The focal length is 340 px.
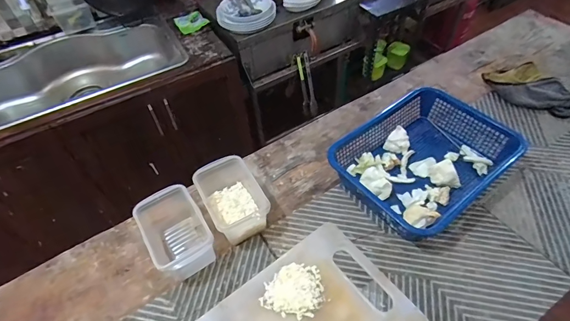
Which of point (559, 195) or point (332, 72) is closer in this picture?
point (559, 195)

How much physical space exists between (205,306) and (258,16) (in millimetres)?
1070

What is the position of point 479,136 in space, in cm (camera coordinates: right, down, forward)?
(42.4, -5.2, 74.9)

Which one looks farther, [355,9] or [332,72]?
[332,72]

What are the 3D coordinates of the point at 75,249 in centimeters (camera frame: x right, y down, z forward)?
(-42.7, 18.2, 70.0)

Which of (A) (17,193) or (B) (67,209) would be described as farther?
(B) (67,209)

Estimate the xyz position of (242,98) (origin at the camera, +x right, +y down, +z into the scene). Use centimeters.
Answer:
(-17.6, -25.9, 143.7)

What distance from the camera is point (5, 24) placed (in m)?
1.345

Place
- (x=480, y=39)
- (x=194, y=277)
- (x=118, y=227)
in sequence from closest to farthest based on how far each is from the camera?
(x=194, y=277) → (x=118, y=227) → (x=480, y=39)

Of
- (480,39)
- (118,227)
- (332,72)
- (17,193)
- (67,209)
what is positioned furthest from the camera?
(332,72)

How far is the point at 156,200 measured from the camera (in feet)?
2.174

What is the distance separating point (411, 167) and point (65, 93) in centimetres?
144.9

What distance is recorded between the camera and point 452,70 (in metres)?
0.972

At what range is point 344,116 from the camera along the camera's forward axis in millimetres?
886

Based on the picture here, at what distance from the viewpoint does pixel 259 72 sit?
1.409 meters

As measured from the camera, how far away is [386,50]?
1.669 m

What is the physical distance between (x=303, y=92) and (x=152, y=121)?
62.2 cm

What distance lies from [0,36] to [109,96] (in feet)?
2.028

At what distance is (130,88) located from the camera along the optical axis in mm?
1204

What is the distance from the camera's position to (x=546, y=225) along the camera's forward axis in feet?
2.173

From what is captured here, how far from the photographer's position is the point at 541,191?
0.715 metres

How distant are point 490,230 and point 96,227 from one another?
1.411 metres

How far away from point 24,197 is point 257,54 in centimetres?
100.9
